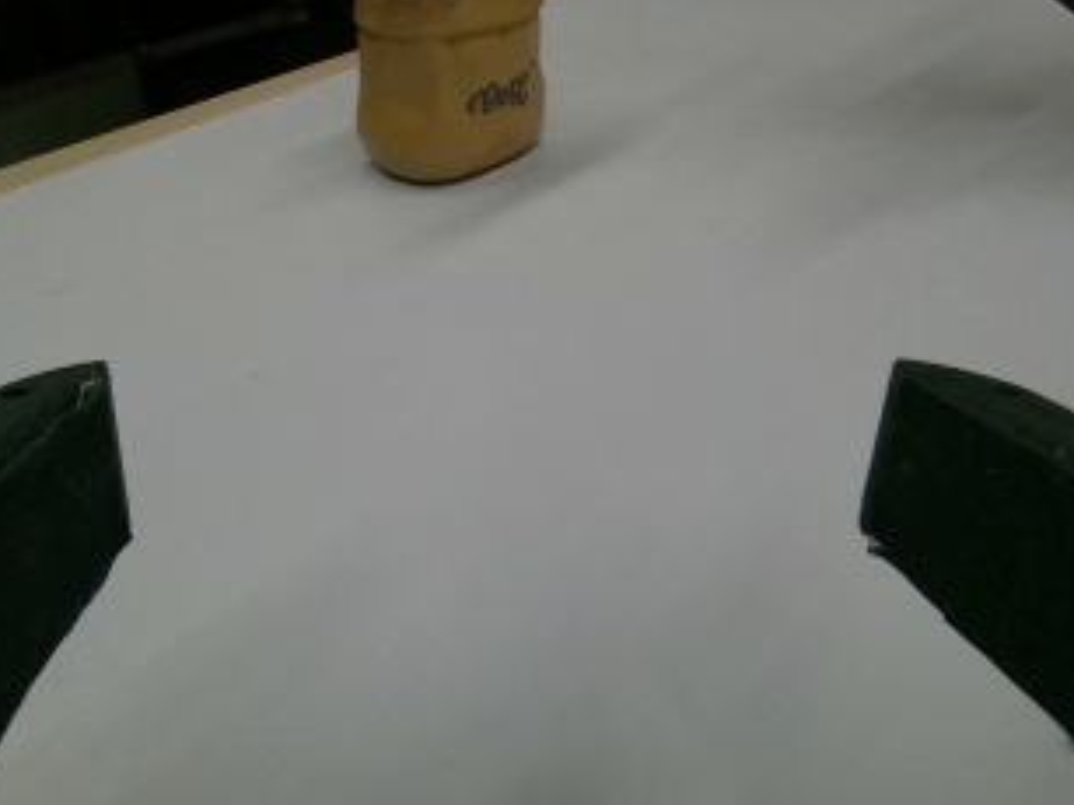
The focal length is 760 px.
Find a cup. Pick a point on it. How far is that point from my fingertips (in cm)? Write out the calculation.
Where the fingertips would meet: at (505, 435), depth ≈ 11.4 cm
Cup: at (453, 71), depth ≈ 29.8 cm
Ahead = object depth - fingertip depth = 29.8 - 11.4 = 18.4 cm
Right of the fingertips ≈ -0.5 cm
Down from the fingertips ≈ -13.1 cm
Total distance = √(ahead² + right² + down²) = √(18.4² + (-0.5)² + (-13.1)²) = 22.6 cm
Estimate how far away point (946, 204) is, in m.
0.276
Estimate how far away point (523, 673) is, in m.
0.150
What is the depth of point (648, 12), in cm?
51.4
